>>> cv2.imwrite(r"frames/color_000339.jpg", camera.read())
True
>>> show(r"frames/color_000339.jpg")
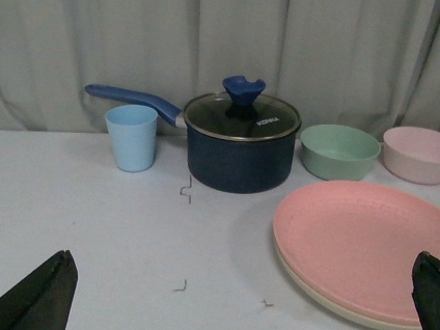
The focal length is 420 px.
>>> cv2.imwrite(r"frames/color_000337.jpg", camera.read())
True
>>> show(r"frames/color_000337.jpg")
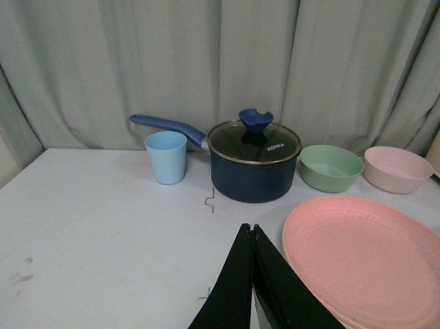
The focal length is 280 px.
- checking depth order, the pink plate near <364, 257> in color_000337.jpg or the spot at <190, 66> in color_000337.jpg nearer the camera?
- Pretty sure it's the pink plate near <364, 257> in color_000337.jpg.
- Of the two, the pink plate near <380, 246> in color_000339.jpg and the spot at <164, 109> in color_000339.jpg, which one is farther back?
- The spot at <164, 109> in color_000339.jpg is the farther one.
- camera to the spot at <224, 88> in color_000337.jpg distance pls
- 20.5 inches, roughly.
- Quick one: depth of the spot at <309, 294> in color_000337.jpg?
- Its depth is about 2.6 inches.
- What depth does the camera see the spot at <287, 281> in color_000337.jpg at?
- Its depth is about 2.8 inches.
